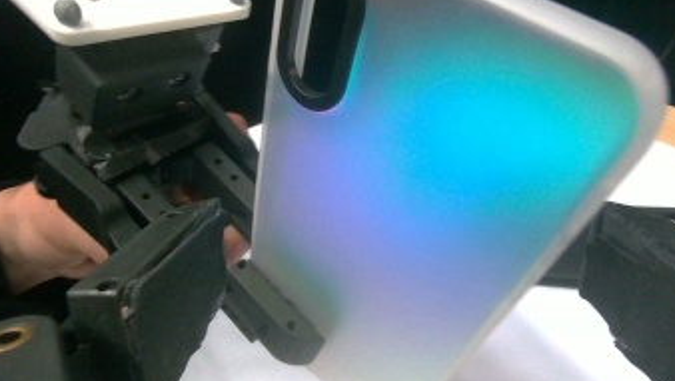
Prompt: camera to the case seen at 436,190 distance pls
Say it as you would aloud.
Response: nine centimetres

